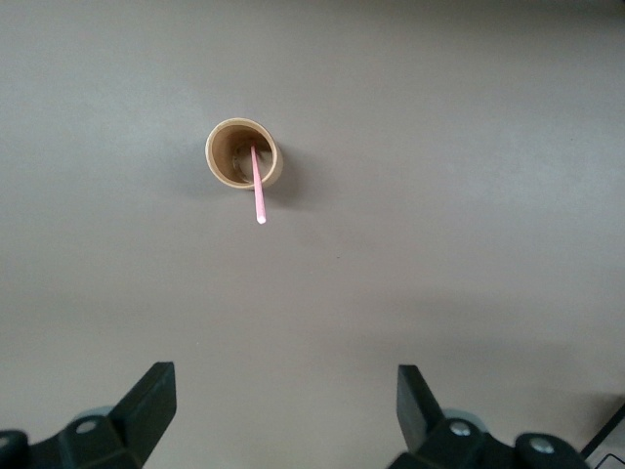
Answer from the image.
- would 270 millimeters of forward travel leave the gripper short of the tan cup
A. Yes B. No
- A
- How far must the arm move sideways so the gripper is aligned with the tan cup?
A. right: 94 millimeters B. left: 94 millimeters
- B
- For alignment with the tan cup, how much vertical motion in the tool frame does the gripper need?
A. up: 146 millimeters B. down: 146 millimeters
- A
